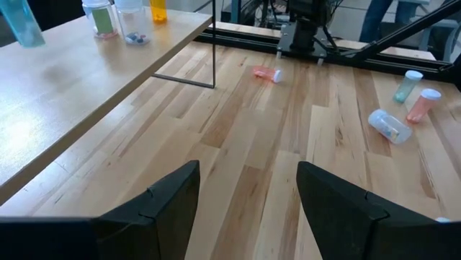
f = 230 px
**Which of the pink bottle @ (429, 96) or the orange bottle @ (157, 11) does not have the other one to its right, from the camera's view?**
the pink bottle

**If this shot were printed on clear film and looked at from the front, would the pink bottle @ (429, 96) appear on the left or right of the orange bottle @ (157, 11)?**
right

